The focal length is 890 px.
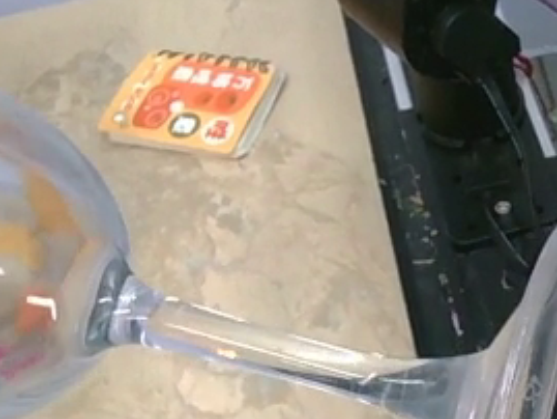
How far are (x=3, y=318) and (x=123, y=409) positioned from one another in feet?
1.206

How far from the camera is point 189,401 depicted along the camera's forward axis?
512 mm

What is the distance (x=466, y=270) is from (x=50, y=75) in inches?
14.82

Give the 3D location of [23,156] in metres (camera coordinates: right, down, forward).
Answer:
(-0.043, -0.008, 0.177)

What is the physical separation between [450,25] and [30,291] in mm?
334

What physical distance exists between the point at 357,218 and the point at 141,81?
0.690 ft

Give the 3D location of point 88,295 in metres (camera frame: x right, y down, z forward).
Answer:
(-0.033, 0.016, 0.173)

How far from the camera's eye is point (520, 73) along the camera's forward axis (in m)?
0.586

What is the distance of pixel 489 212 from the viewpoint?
518 mm

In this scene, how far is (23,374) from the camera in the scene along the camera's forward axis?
17.1 cm

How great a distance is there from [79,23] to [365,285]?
1.194 feet

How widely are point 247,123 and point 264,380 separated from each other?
7.81 inches

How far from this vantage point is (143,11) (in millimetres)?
764

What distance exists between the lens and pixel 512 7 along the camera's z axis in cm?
64.1

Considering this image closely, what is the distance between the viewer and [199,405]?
507 mm

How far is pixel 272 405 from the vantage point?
0.494 metres

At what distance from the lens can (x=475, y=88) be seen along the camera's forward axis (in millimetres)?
508

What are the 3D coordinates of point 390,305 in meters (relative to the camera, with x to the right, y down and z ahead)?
(0.064, 0.055, 0.511)
